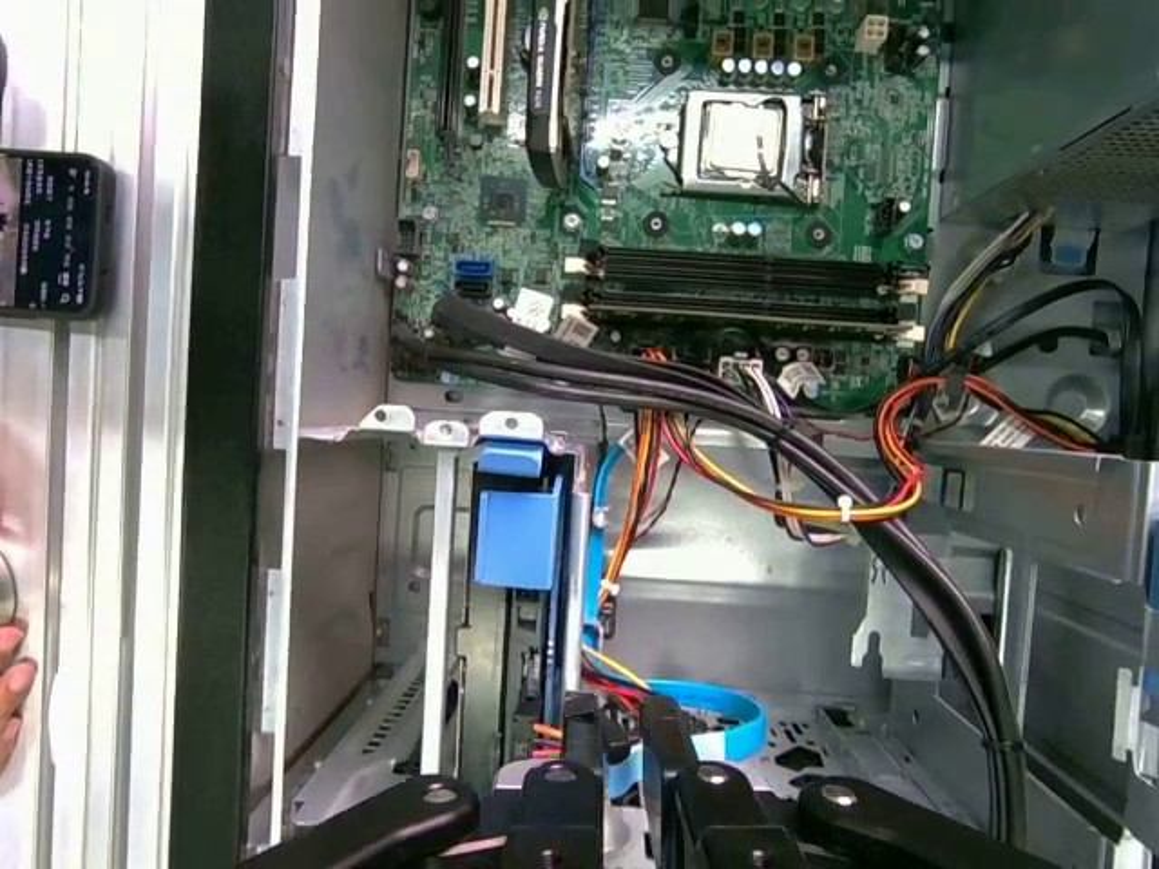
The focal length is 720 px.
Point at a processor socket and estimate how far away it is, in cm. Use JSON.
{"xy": [747, 143], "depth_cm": 32.1}
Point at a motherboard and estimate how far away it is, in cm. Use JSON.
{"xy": [694, 180], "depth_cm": 32.4}
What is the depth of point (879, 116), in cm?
32.5
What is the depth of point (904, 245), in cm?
32.6
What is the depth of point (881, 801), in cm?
10.2
